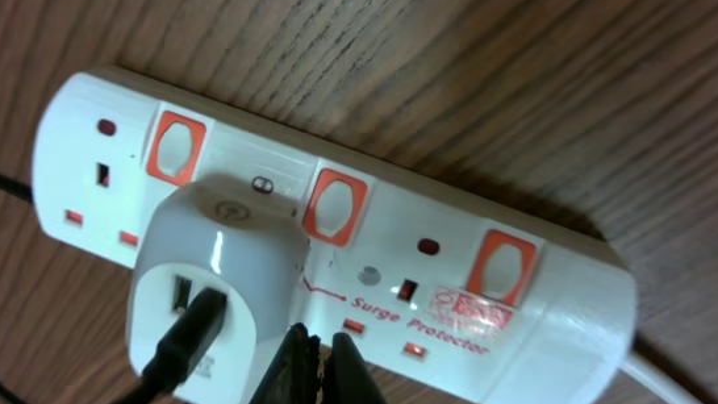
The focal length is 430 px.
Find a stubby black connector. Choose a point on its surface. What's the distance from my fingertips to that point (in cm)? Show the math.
Where the fingertips would meet: pixel (328, 356), depth: about 9.5 cm
Stubby black connector: pixel (184, 344), depth: about 9.4 cm
Ahead = object depth - fingertip depth = 9.4 - 9.5 = -0.1 cm
Right of the fingertips: about -3.2 cm
Down from the fingertips: about -0.3 cm
Distance = sqrt(ahead^2 + right^2 + down^2) = sqrt((-0.1)^2 + (-3.2)^2 + (-0.3)^2) = 3.2 cm
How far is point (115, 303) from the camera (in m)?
0.201
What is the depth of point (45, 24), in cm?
15.2
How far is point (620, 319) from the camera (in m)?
0.125
